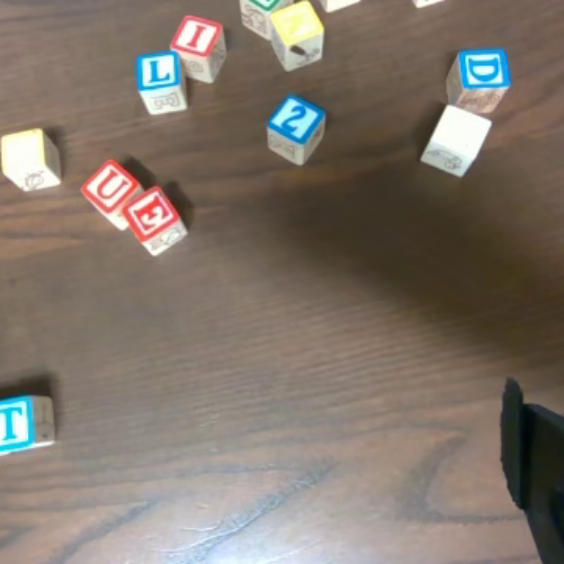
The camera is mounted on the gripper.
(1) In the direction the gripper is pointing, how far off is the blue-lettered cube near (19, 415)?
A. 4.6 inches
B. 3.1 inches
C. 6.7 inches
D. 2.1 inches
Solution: C. 6.7 inches
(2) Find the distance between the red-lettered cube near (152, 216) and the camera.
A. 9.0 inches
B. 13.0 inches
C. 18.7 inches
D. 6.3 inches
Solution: B. 13.0 inches
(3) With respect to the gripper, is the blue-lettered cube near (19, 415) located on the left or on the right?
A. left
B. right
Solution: A. left
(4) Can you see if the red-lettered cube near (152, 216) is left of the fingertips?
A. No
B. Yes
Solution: B. Yes
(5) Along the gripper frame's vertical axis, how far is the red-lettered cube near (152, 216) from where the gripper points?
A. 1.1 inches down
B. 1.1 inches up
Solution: A. 1.1 inches down
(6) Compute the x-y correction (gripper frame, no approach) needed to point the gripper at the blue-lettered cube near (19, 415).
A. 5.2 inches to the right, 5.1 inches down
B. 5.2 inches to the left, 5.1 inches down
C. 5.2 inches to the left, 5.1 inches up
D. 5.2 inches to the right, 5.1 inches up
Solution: B. 5.2 inches to the left, 5.1 inches down
